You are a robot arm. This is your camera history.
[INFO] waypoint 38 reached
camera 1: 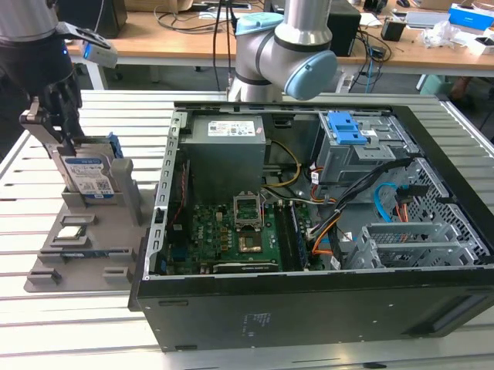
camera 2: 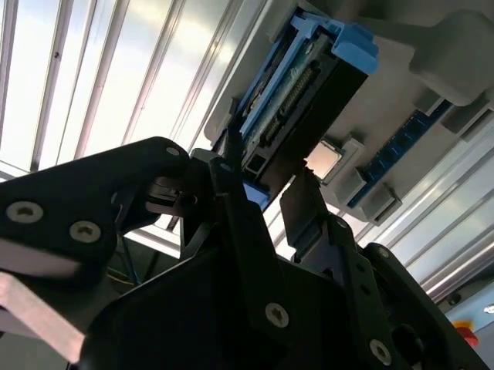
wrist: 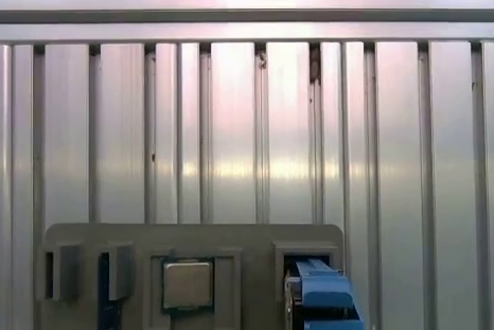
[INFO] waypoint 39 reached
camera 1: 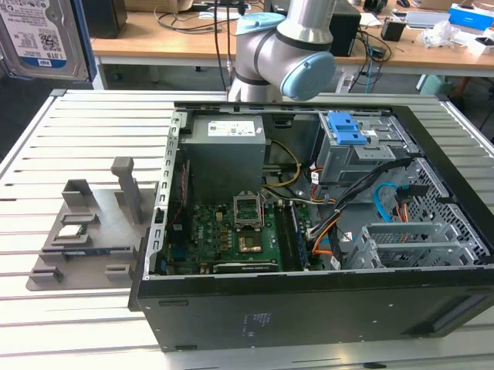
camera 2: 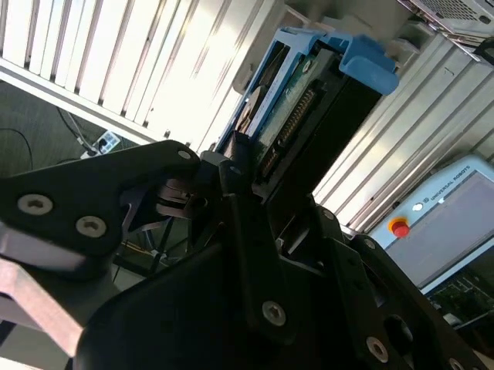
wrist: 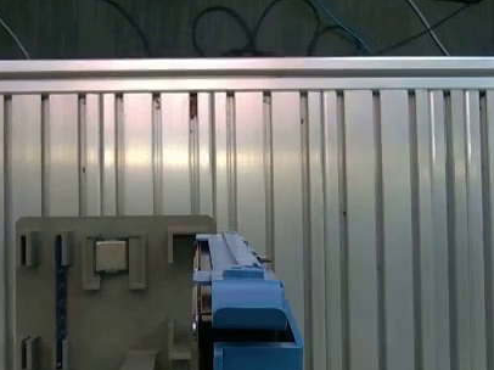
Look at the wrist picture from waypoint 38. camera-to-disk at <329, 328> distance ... 0.14 m
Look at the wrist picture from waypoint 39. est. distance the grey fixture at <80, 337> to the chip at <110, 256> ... 0.09 m
